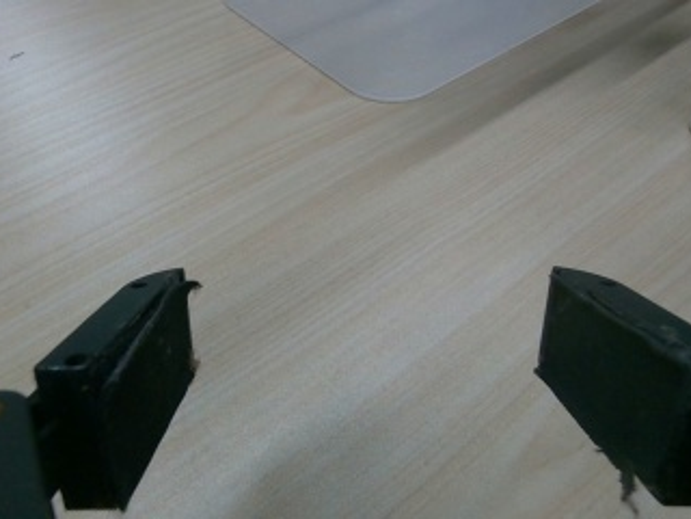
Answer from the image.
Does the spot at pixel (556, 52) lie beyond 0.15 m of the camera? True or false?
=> True.
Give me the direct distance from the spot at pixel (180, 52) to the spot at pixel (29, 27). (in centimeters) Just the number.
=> 10.4
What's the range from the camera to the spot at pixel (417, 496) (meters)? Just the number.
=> 0.131
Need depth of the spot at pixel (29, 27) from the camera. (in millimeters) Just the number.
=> 279
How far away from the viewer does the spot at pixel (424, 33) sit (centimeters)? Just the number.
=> 27.3
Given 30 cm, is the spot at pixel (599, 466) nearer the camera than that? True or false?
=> True.
